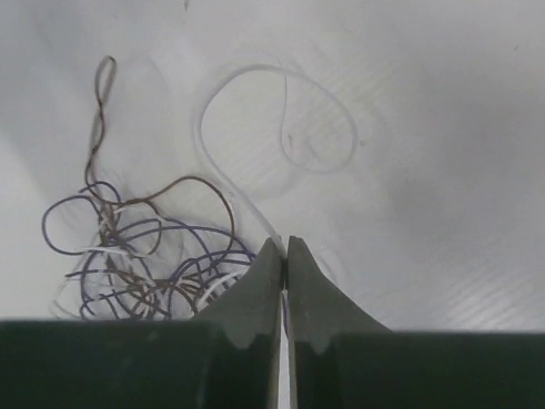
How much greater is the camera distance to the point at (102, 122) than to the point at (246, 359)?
9.3 inches
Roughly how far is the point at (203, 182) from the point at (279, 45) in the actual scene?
3.4 inches
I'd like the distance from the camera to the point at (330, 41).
9.0 inches
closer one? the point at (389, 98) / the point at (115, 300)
the point at (389, 98)
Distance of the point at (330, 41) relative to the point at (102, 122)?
6.0 inches
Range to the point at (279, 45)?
9.4 inches
